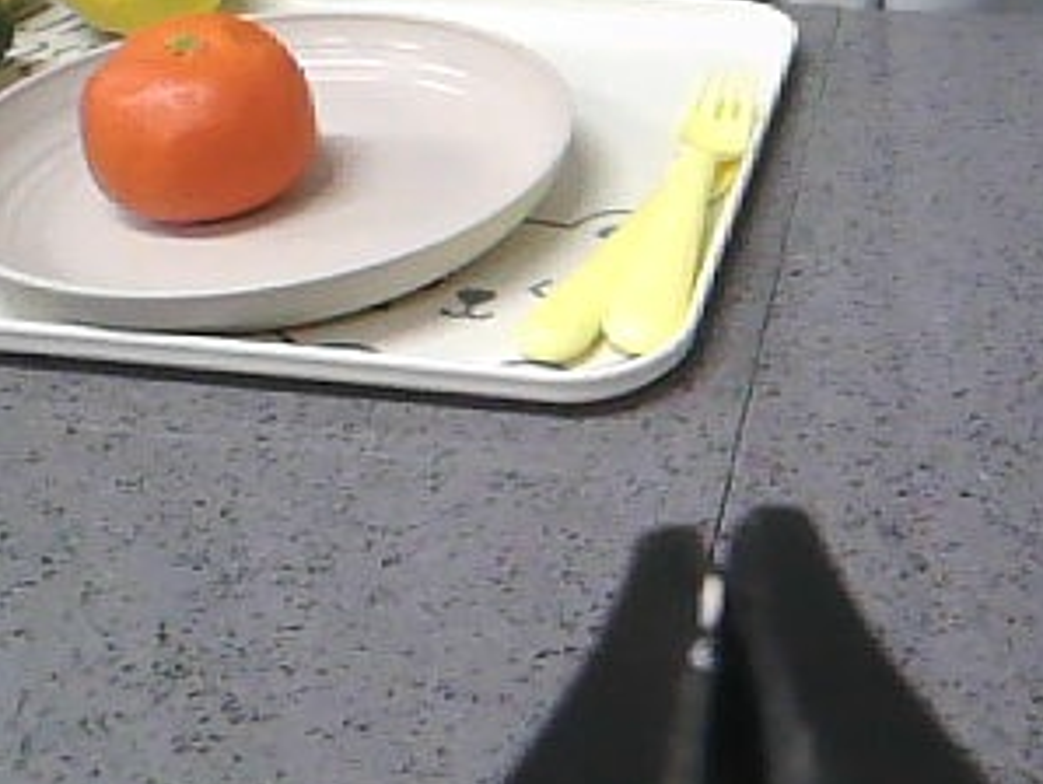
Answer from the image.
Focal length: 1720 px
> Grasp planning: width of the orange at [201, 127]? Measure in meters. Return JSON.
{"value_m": 0.068}
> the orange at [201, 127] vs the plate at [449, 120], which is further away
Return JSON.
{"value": "plate"}
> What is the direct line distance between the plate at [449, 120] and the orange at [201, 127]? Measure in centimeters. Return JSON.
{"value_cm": 11.8}
